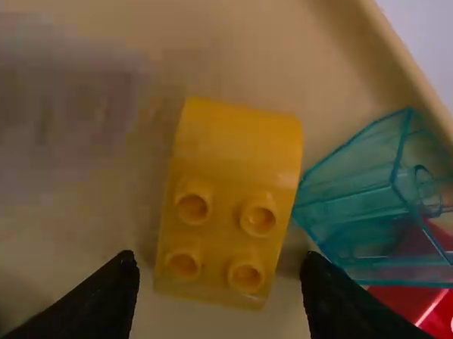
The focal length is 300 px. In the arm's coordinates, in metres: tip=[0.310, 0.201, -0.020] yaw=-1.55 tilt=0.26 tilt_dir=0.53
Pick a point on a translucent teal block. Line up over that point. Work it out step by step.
Translucent teal block: at (370, 203)
Where the gripper would land: (218, 267)
Offset right in the picture ≈ 0.043 m
Offset up in the picture ≈ 0.025 m
Picture right, in the arm's axes = (cos(yaw), sin(yaw)) = (cos(-1.55), sin(-1.55)) = (0.021, -1.000)
Picture up, in the arm's axes = (-sin(yaw), cos(yaw)) = (1.000, 0.021)
Move = offset right · picture right + offset up · picture up = 0.043 · (0.021, -1.000) + 0.025 · (1.000, 0.021) = (0.026, -0.042) m
New position = tip + move = (0.310, 0.201) + (0.026, -0.042) = (0.336, 0.159) m
Distance to move = √(0.026² + (-0.042)²) = 0.049 m
Lined up already (within 0.02 m)? 0.049 ≥ 0.02, so no
